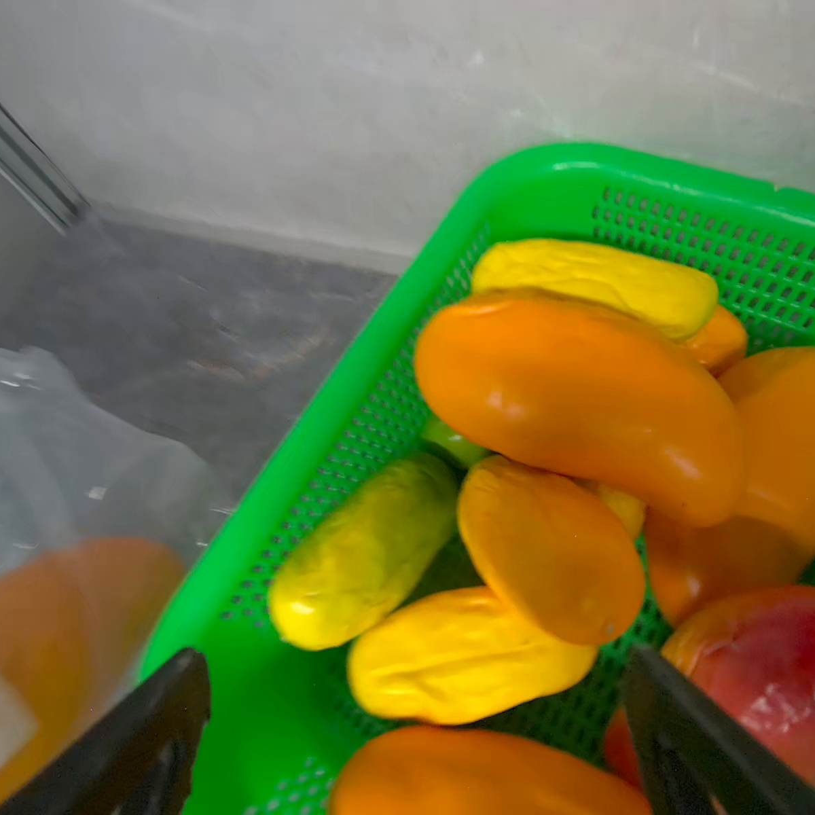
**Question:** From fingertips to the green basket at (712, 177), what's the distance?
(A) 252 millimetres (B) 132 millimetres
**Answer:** (A) 252 millimetres

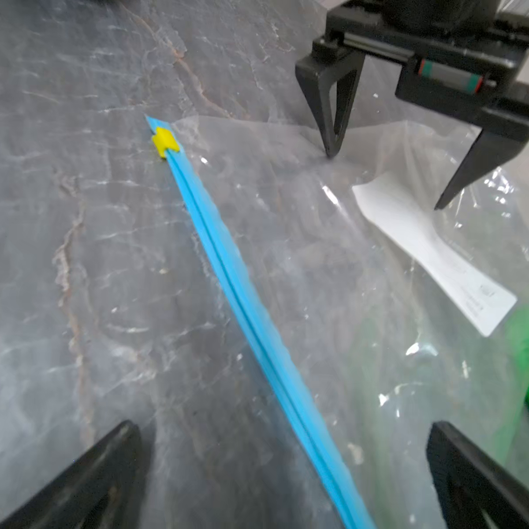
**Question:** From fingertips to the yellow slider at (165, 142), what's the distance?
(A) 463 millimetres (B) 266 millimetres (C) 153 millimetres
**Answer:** (C) 153 millimetres

